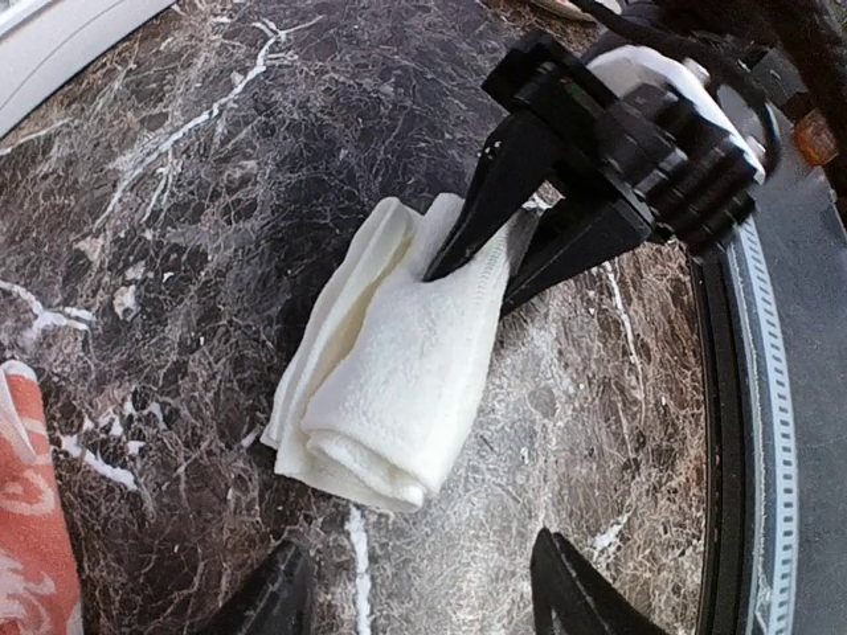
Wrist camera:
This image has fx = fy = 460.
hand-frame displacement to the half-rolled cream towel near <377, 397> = Left 1.3 centimeters; up 0.8 centimeters; forward 5.5 centimeters.
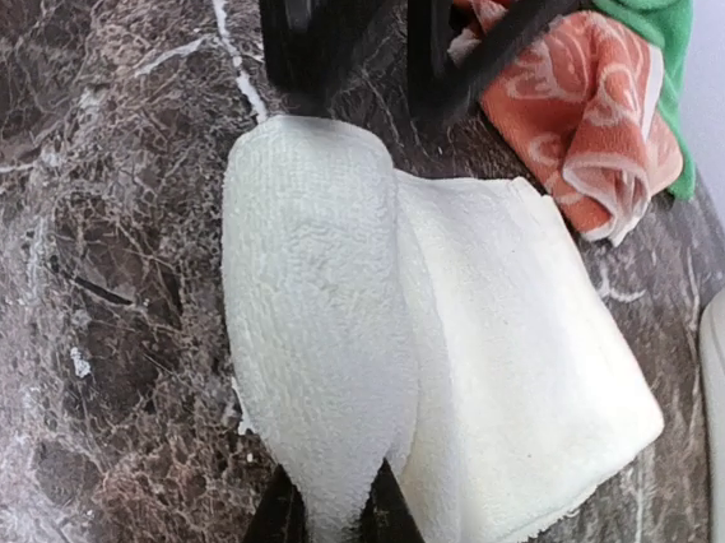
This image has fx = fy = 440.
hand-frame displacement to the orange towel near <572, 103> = Right 12.1 centimeters; up 7.5 centimeters; forward 14.0 centimeters.
